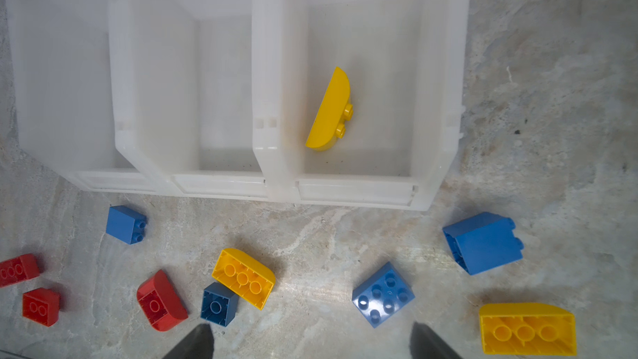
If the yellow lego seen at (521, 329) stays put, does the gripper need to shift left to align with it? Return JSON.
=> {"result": false}
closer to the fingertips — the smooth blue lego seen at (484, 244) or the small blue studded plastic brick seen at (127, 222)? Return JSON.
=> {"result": "smooth blue lego"}
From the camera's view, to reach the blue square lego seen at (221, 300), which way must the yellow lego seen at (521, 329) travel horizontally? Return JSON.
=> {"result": "left"}
